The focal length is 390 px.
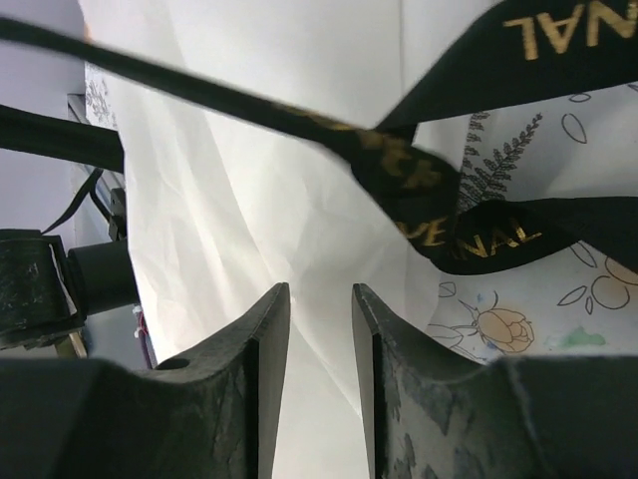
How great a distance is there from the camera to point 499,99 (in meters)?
0.09

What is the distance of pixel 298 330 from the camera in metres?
0.20

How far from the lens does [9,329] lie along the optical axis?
0.27 m

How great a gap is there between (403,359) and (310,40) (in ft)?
0.50

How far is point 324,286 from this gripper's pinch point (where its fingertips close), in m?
0.04

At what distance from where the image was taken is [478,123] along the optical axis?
12.9 cm

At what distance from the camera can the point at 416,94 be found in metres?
0.09

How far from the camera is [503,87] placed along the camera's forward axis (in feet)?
0.28

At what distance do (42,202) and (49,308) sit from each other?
0.40m

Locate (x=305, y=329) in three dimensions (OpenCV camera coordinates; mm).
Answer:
(-9, 43, 196)

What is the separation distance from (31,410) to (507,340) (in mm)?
138

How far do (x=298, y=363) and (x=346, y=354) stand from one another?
2.5 cm

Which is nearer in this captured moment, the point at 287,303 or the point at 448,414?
the point at 448,414

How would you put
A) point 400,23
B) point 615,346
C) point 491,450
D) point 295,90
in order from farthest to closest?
point 295,90 → point 400,23 → point 615,346 → point 491,450

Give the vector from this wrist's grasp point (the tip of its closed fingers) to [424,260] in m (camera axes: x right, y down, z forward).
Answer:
(0.042, -0.013, 0.005)

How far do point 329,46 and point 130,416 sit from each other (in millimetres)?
170

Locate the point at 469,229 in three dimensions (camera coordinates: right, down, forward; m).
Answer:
(0.051, -0.005, 0.135)

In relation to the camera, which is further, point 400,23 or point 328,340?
point 328,340

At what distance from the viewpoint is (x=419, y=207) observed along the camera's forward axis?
0.333ft

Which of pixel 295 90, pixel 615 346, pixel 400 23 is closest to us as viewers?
pixel 615 346

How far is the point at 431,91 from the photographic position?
89 millimetres

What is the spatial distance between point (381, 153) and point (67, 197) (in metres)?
0.68

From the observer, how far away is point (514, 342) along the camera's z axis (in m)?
0.13

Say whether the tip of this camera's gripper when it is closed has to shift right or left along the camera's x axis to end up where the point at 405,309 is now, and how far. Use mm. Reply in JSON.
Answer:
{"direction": "right", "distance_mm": 36}

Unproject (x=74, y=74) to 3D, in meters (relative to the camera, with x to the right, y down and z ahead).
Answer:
(-0.331, -0.225, 0.514)

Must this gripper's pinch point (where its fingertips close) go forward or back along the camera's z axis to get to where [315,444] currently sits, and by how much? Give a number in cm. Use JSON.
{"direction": "forward", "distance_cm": 6.1}

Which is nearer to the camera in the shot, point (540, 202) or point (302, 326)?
point (540, 202)
